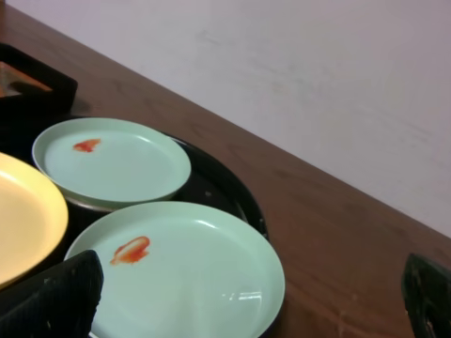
Check the distance from my fingertips to the plate seen at (x=116, y=164). No need to be exact. approx. 14 inches
